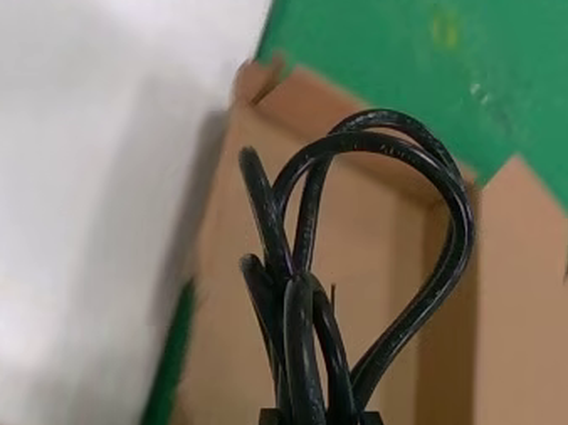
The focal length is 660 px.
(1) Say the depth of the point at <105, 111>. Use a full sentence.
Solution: The camera is separated from the point at <105, 111> by 16.0 in.
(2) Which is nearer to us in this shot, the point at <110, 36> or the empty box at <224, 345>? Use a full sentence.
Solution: Depth-wise, of the point at <110, 36> and the empty box at <224, 345>, the nearer is the empty box at <224, 345>.
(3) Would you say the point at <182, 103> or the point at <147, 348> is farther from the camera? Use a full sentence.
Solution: As for the point at <182, 103> and the point at <147, 348>, the farther away is the point at <182, 103>.
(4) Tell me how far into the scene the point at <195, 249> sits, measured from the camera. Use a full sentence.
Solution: From where the picture was taken, the point at <195, 249> is about 13.7 in away.
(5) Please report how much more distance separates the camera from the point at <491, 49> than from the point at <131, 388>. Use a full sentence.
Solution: Along the optical axis, the point at <491, 49> is offset behind the point at <131, 388> by 12.8 in.
